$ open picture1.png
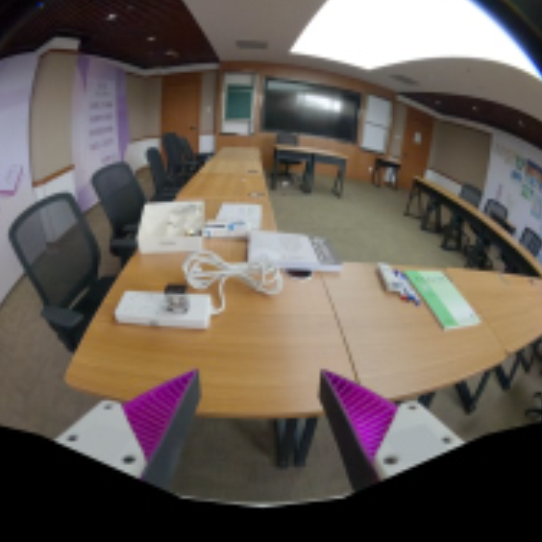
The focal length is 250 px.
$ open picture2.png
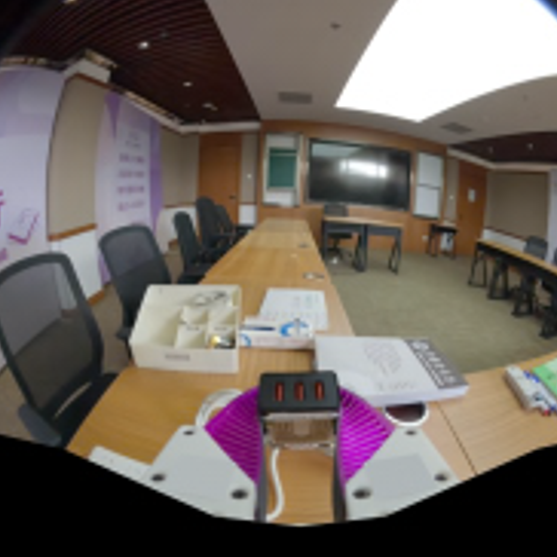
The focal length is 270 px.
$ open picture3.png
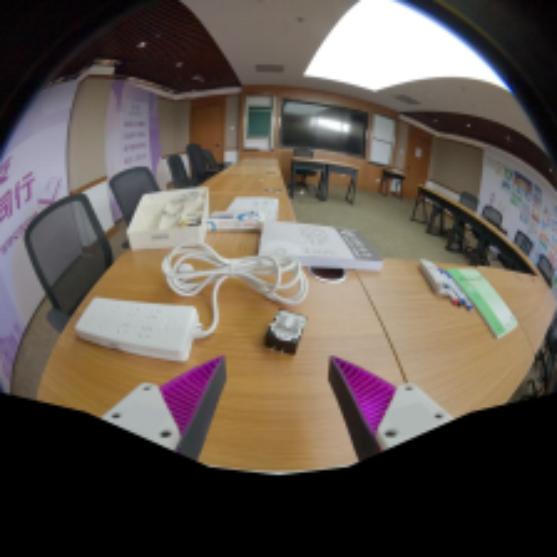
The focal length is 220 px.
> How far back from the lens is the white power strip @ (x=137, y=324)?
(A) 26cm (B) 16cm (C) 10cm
A
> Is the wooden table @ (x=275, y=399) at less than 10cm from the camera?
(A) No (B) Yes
A
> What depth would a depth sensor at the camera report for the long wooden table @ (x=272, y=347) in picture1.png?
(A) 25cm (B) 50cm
B
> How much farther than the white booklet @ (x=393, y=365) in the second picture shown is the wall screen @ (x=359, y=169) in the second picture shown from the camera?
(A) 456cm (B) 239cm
A
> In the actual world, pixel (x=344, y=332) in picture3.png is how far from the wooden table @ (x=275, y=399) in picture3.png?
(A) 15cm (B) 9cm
A
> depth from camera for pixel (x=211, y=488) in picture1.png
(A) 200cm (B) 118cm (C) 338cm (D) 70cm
D
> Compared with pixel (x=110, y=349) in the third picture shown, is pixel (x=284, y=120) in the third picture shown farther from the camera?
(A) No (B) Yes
B
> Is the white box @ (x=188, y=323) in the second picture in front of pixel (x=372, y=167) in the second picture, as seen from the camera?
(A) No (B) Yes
B
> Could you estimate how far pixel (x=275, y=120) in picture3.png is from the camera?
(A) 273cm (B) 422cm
B
